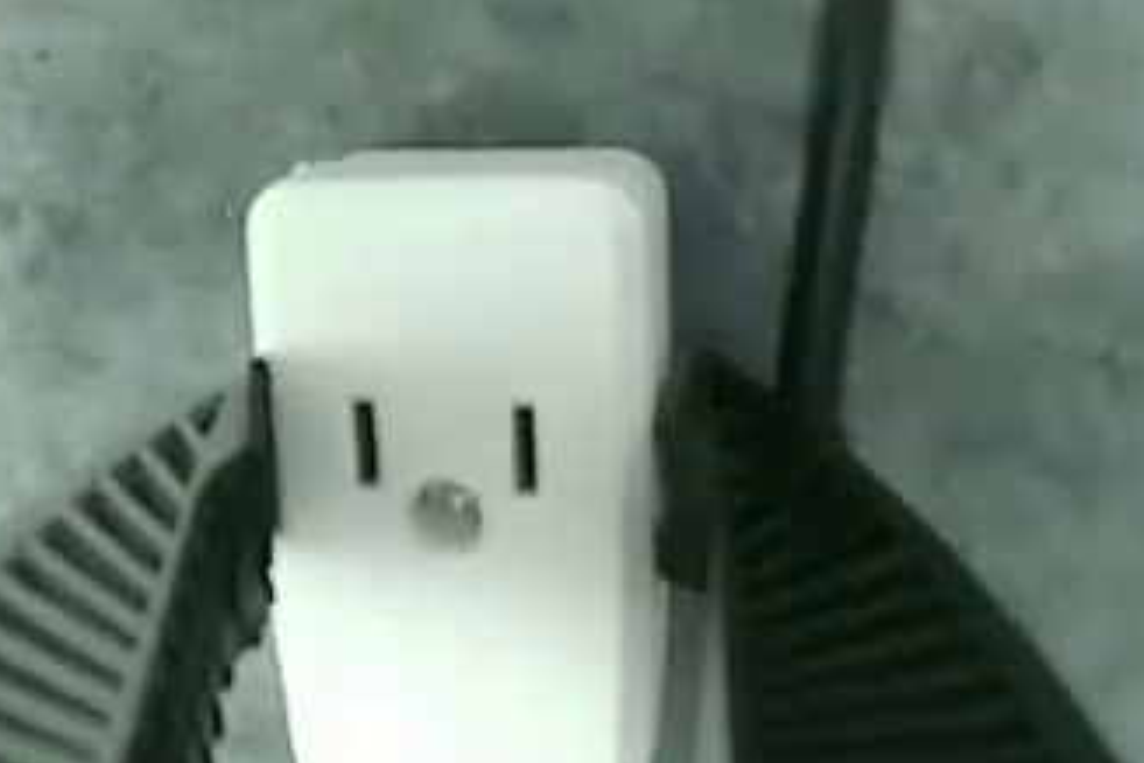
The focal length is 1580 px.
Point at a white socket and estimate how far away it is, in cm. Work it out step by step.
Pixel: (460, 337)
Edges: (278, 493), (653, 486)
Size in the image = sqrt((653 - 278)**2 + (493 - 486)**2) = 375 px
Actual size ~ 2.7 cm
Depth = focal length * actual size / size in the image = 1580 * 2.7 / 375 = 11.4 cm
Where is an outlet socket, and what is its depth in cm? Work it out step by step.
Pixel: (460, 446)
Edges: (285, 519), (655, 519)
Size in the image = 655 - 285 = 370 px
Actual size ~ 2.7 cm
Depth = focal length * actual size / size in the image = 1580 * 2.7 / 370 = 11.5 cm
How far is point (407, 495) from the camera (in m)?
0.11
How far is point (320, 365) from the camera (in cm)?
11.2
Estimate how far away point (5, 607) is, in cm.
9.6
